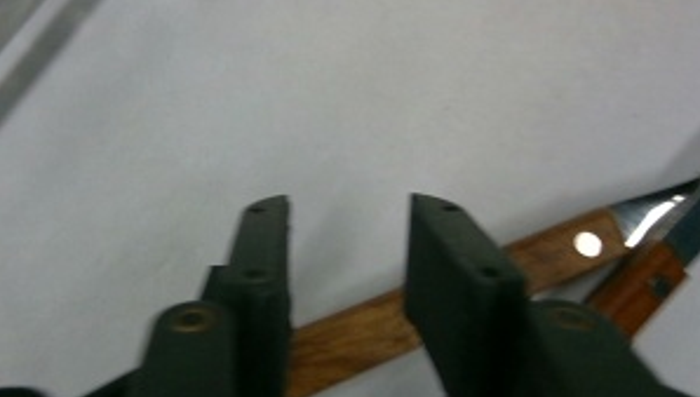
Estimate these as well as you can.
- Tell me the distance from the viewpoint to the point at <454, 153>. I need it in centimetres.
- 14.4 cm
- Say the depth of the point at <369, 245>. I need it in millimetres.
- 136 mm
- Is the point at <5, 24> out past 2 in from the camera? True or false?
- true
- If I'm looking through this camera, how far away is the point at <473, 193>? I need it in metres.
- 0.142 m
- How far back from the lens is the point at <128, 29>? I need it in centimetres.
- 13.6 cm
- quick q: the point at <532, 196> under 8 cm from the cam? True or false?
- false
